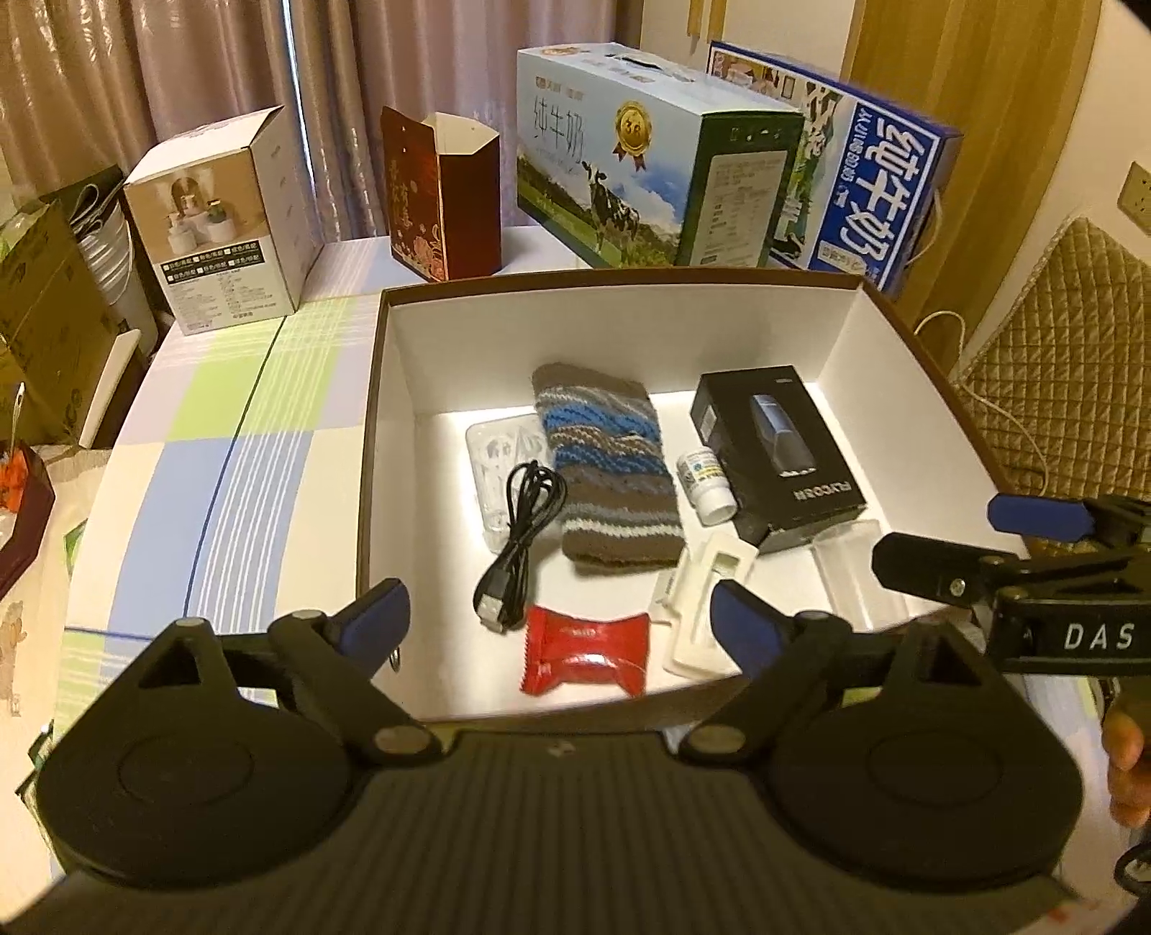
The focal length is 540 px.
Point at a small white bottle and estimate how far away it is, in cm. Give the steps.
Position in the image: (707, 480)
Opposite edges: (690, 453), (723, 522)
Size in the image = √((723 - 690)² + (522 - 453)²) = 76 px
Physical size ≈ 5.0 cm
Distance = focal length · physical size / size in the image = 540 · 5.0 / 76 = 35.5 cm
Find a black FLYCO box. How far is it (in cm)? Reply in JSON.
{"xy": [781, 457], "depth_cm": 32.1}
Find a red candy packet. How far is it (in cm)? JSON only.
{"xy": [587, 651], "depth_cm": 27.1}
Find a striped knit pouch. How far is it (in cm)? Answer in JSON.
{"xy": [608, 468], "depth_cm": 32.2}
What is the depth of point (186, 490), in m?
0.336
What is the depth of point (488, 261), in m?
0.483
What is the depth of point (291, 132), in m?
0.414
